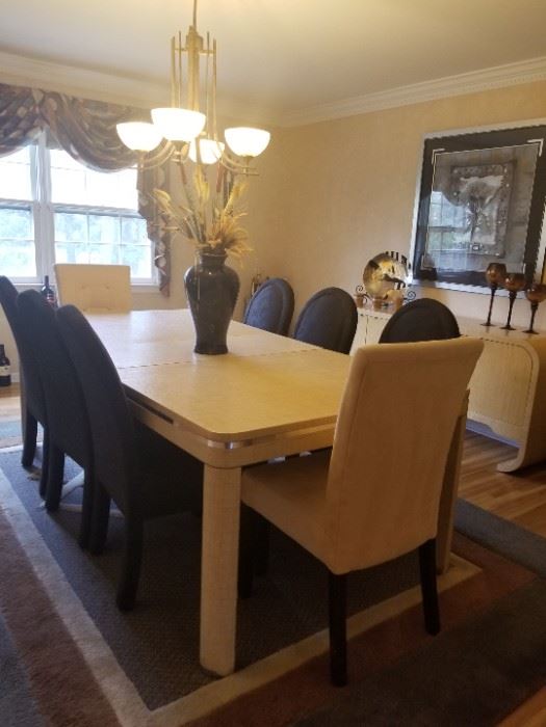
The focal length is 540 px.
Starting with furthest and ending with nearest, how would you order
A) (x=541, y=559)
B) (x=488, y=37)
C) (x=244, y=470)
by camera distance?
(x=488, y=37)
(x=541, y=559)
(x=244, y=470)

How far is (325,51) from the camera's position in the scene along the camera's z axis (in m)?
3.28

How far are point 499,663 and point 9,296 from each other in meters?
2.27

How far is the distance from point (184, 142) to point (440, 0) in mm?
1430

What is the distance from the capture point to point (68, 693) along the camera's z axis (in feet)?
4.64

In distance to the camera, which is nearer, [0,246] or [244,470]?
[244,470]

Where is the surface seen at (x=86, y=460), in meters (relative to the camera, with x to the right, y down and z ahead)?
(-0.67, 0.35, 1.93)

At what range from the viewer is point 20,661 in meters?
1.51

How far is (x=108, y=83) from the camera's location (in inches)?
162

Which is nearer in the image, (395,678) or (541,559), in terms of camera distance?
(395,678)

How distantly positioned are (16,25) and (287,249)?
285 centimetres

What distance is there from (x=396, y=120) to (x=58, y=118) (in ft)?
8.36

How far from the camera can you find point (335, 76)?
12.5 ft

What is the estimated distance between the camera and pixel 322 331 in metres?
2.81

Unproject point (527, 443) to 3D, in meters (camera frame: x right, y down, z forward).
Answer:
(1.41, 0.45, 2.97)

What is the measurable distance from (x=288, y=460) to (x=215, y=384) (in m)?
0.36

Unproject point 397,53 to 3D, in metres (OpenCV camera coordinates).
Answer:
(0.76, -1.88, 3.25)

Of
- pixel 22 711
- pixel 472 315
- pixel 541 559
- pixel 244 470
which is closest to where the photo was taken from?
pixel 22 711

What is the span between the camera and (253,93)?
14.4 feet

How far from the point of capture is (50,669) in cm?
149

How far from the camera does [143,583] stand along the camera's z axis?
187cm

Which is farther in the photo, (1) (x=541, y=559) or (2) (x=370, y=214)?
(2) (x=370, y=214)

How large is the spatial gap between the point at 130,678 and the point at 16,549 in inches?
32.5
